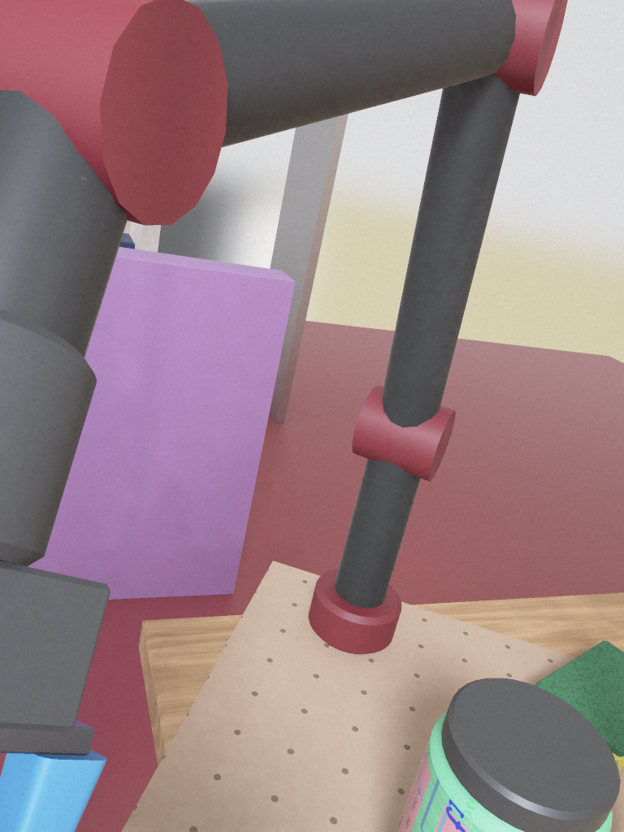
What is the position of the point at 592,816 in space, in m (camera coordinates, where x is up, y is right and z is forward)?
(-0.153, 0.107, 0.262)

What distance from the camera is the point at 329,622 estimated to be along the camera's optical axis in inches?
20.20

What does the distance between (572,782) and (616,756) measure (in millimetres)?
219

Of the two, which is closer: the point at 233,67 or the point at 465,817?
the point at 233,67

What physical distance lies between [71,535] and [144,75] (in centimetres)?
168.2

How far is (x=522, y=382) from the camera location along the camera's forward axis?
15.672ft

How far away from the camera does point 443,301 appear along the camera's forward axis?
1.341 ft

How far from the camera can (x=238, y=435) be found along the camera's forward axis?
1.737 meters

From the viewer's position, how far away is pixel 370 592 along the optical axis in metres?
0.511

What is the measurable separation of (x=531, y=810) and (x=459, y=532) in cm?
236.8

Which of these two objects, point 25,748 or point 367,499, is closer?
point 25,748

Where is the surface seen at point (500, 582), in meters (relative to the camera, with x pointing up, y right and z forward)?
(-0.560, 0.633, 2.295)

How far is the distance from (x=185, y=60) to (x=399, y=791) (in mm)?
407

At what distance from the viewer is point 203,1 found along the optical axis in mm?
198

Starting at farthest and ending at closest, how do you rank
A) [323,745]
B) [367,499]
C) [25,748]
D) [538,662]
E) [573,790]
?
[538,662]
[367,499]
[323,745]
[573,790]
[25,748]

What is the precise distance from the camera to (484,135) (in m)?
0.358

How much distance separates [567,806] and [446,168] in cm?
30.5

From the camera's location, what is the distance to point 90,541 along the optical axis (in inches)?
67.81

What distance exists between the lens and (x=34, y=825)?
0.143m

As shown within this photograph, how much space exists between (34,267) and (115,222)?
0.091 ft

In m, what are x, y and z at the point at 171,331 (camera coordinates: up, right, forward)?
(0.193, -0.323, 1.568)

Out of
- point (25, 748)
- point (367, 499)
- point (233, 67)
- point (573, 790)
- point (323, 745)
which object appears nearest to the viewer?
point (25, 748)
